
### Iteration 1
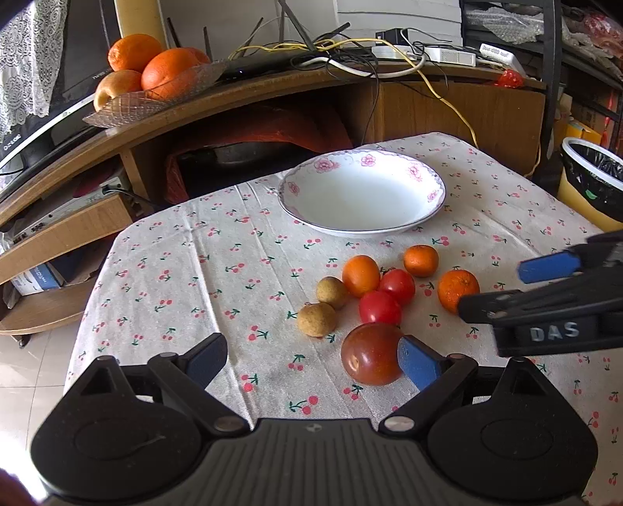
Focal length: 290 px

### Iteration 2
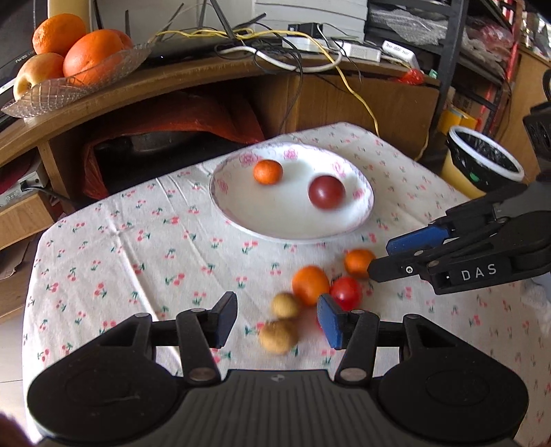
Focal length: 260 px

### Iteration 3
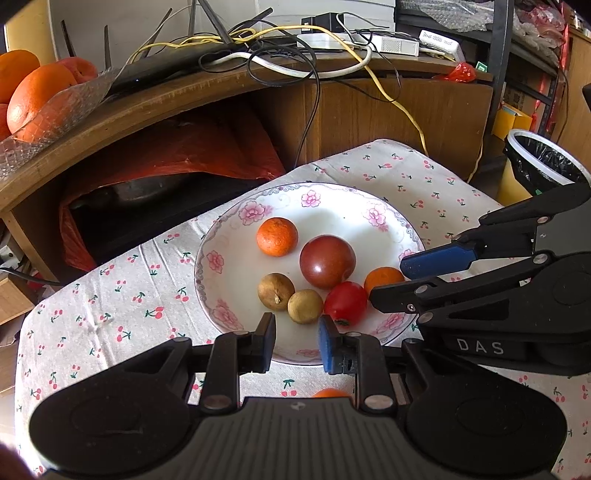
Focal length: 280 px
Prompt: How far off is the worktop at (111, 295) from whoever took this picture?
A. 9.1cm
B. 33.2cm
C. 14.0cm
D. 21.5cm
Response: D

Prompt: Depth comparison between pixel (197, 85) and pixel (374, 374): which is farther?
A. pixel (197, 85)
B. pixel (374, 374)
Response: A

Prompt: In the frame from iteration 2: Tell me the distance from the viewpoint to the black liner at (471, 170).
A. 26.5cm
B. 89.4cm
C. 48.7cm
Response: C

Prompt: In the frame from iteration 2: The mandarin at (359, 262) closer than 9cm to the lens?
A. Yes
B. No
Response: B

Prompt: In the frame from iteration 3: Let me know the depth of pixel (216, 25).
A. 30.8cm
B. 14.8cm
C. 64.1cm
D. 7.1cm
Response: A

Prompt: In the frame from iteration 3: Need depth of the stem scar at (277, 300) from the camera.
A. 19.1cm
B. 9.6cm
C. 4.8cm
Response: A

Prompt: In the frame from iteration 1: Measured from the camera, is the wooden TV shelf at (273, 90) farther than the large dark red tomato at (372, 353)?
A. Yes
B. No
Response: A

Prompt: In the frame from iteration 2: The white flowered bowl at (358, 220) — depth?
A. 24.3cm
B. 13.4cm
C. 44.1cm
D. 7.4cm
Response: A

